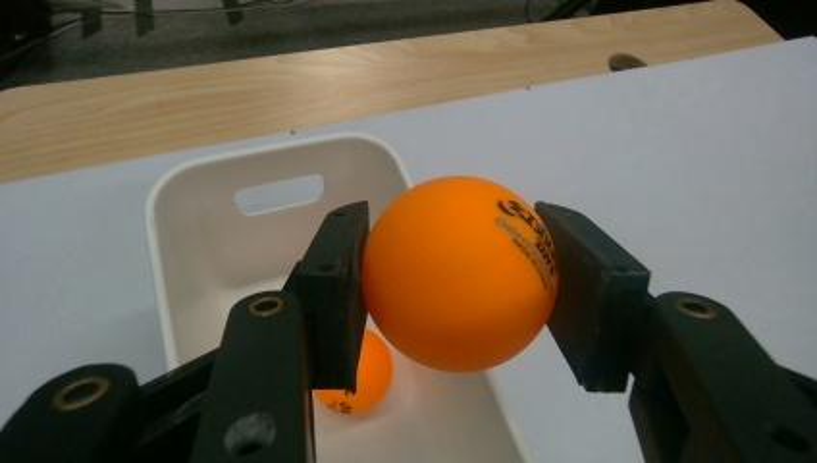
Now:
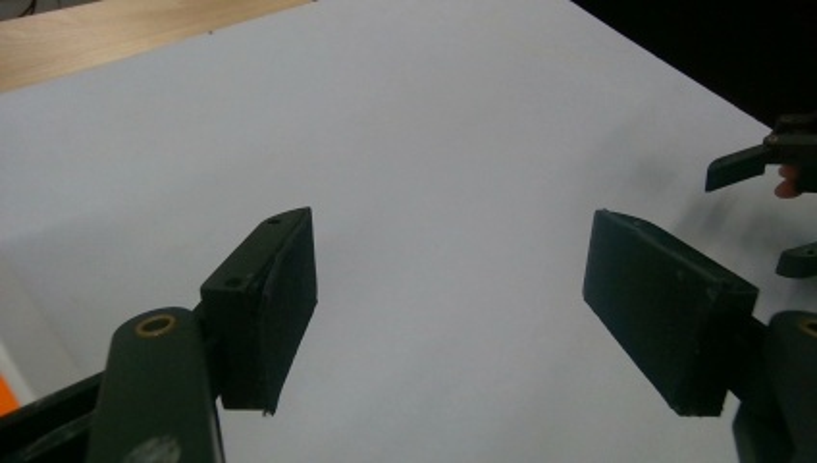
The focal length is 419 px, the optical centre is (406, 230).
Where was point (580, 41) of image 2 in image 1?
out of view
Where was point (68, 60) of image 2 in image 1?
[407, 87]
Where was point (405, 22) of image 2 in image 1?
[706, 110]
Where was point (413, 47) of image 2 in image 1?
[711, 141]
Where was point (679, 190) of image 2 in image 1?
out of view
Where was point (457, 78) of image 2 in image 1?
[755, 187]
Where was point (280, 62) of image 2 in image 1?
[584, 131]
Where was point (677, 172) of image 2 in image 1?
out of view
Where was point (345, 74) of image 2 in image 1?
[642, 157]
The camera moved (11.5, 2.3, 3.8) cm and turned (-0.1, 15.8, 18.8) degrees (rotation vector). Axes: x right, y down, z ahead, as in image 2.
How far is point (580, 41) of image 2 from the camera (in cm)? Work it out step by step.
Same point in image 1: out of view, so can't triangulate
Estimated depth ≈ 45.7 cm
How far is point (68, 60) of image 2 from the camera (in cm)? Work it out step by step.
Same point in image 1: (407, 87)
Lens distortion: small
Without the rotation = (407, 87) rotated by (0.1, -15.8, -18.8) degrees = (241, 106)
Disparity in x = 241 - 68 = 173 px
Pixels from centre = 241 - 406 = -165 px
Depth = (focal length · move right - pixels from centre · move ahead) / disparity = (419 · 11.5 - (-165) · 3.8) / 173 = (4818.5 - (-627)) / 173 = 5445.5 / 173 = 31.5 cm
